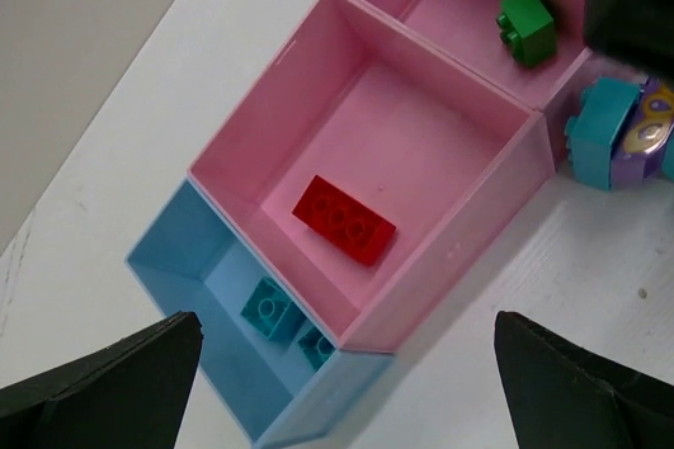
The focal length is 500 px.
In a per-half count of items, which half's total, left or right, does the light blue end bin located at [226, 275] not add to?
right
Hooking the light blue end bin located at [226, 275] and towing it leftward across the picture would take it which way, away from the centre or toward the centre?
away from the centre
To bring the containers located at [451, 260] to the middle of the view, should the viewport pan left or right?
right
